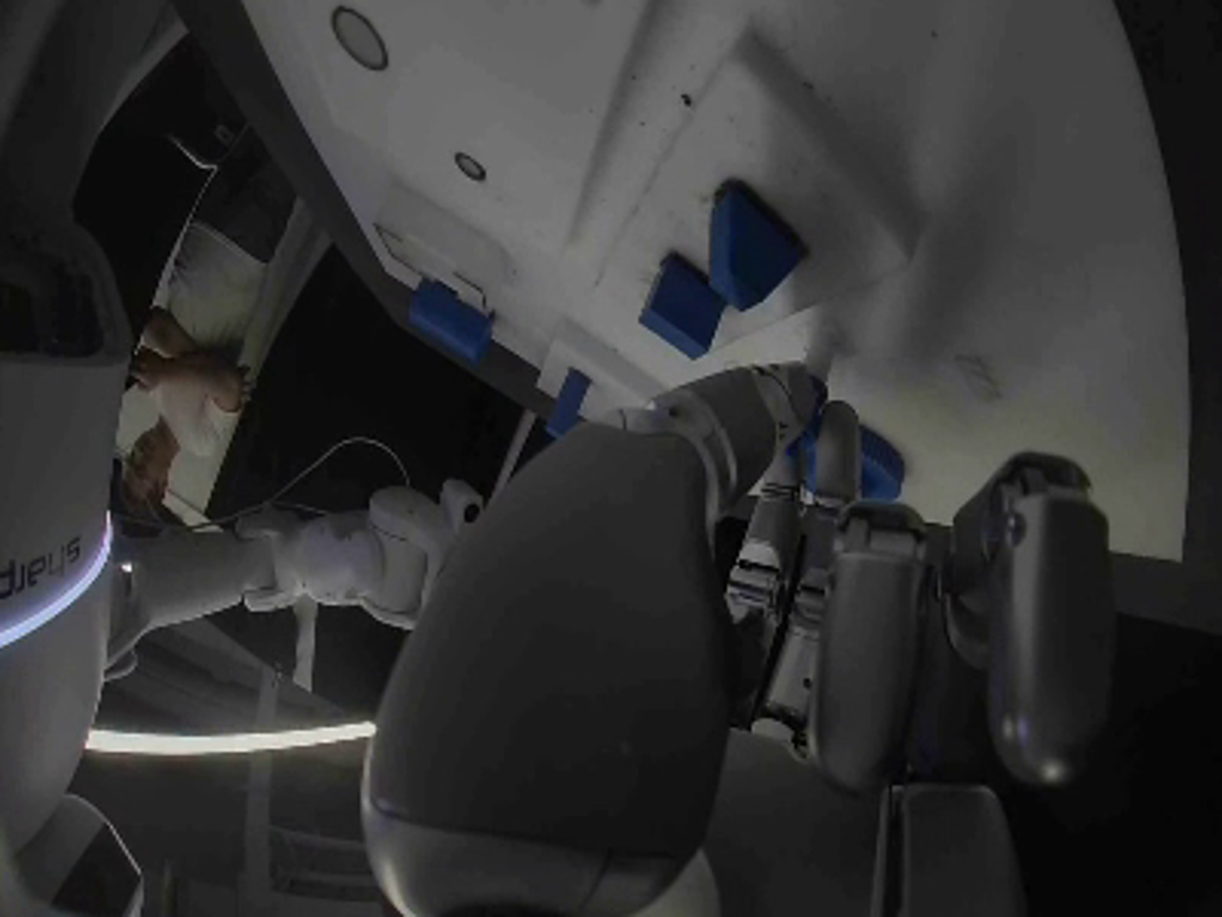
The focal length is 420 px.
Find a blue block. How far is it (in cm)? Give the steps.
Pixel: (679, 310)
Opposite edges: (654, 286), (715, 327)
Size in the image = sqrt((715 - 654)**2 + (327 - 286)**2) = 73 px
True size ~ 2.1 cm
Depth = focal length * true size / size in the image = 420 * 2.1 / 73 = 12.1 cm
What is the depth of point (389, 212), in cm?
16.4
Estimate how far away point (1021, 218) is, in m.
0.060
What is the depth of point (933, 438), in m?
0.147
